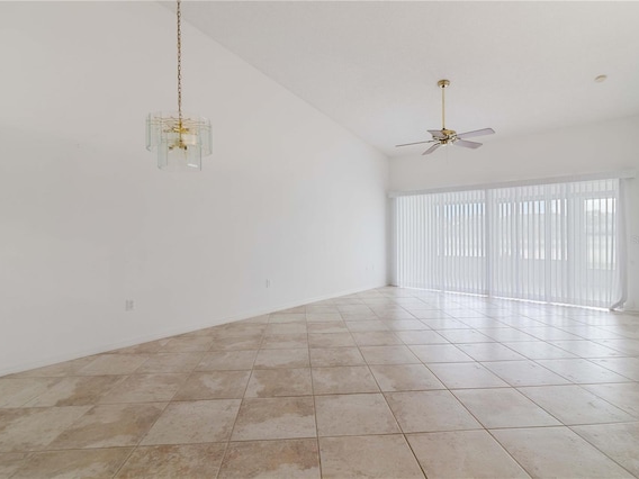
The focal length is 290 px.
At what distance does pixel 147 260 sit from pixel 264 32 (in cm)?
325

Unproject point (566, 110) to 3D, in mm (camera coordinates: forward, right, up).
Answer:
(5345, 4438, 2319)

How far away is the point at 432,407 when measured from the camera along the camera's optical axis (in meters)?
2.19

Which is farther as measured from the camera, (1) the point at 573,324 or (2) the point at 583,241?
(2) the point at 583,241

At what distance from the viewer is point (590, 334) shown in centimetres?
403

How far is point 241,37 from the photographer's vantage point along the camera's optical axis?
389 cm

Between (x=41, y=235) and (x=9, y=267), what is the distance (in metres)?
0.36

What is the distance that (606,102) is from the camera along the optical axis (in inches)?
199

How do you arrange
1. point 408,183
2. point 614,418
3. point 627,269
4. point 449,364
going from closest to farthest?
point 614,418
point 449,364
point 627,269
point 408,183

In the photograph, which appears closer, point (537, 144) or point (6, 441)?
point (6, 441)

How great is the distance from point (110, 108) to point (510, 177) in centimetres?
739

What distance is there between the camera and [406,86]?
15.4ft

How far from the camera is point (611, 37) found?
139 inches

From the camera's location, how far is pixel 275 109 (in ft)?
16.5

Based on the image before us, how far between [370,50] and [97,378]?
4.83m

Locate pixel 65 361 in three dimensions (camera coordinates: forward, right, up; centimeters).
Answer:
(289, -260, -125)

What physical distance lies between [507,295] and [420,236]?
235cm

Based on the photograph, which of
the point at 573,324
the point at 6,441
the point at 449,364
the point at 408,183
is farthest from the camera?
the point at 408,183

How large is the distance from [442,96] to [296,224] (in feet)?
10.8

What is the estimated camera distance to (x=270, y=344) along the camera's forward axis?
3486 mm

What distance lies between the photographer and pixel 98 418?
200 cm

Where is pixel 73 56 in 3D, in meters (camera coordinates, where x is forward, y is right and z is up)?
(2.91, -2.53, 1.88)

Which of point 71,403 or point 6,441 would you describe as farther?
point 71,403
